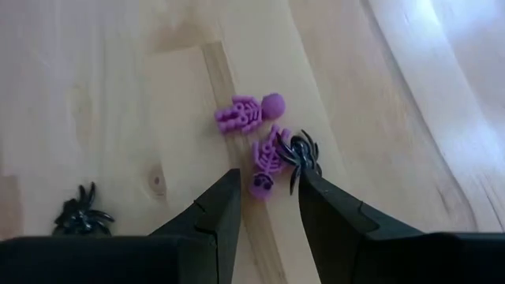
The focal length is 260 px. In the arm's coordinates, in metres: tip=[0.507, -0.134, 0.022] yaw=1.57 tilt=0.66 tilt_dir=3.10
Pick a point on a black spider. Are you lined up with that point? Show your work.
Black spider: pixel (301, 154)
Going straight down, the gripper lands at: (273, 185)
Offset right in the image ≈ 0.014 m
Offset up in the image ≈ 0.015 m
Image right, in the arm's axes = (cos(yaw), sin(yaw)) = (cos(1.57), sin(1.57)) = (0.001, 1.000)
Image up, in the arm's axes = (-sin(yaw), cos(yaw)) = (-1.000, 0.001)
Move = offset right * image right + offset up * image up = 0.014 * (0.001, 1.000) + 0.015 * (-1.000, 0.001) = (-0.015, 0.014) m
Target = tip + move = (0.507, -0.134) + (-0.015, 0.014) = (0.492, -0.120) m
Length of the move = sqrt((-0.015)^2 + 0.014^2) = 0.021 m
Lined up (within 0.02 m)? 0.021 >= 0.02, so no
